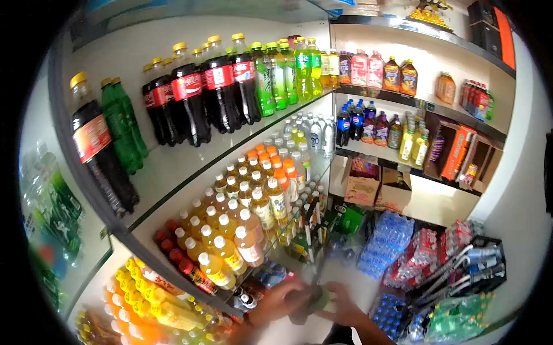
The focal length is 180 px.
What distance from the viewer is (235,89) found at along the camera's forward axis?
1.198ft

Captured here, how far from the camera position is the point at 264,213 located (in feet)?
1.848

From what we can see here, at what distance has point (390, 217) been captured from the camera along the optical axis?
1104mm

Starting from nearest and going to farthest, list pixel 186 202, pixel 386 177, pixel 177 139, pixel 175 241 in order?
pixel 177 139, pixel 175 241, pixel 186 202, pixel 386 177

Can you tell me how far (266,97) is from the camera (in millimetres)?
449

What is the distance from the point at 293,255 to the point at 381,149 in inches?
44.06

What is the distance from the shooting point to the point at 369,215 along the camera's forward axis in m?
1.775

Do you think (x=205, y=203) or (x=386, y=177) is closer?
(x=205, y=203)

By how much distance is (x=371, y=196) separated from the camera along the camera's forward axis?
1232 mm

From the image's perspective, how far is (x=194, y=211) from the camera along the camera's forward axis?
1.833 ft

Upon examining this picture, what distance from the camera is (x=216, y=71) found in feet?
1.015

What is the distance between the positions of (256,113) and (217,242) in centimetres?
36.7

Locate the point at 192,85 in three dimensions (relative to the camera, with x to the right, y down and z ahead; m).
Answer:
(-0.194, -0.174, 0.282)

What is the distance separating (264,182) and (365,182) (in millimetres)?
851

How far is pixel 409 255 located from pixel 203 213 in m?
1.525

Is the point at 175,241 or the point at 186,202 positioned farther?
the point at 186,202

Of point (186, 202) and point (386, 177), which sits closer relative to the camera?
point (186, 202)

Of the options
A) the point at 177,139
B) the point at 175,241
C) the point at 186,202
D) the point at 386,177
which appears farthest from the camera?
the point at 386,177

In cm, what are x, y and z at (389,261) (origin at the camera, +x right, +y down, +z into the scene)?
(84.2, 75.4, 118.5)

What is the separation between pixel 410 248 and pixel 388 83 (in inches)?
50.25

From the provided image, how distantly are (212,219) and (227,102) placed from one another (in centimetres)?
38.6

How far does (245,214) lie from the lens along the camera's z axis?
514mm

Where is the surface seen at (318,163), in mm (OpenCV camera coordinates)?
(181, -62, 1096)
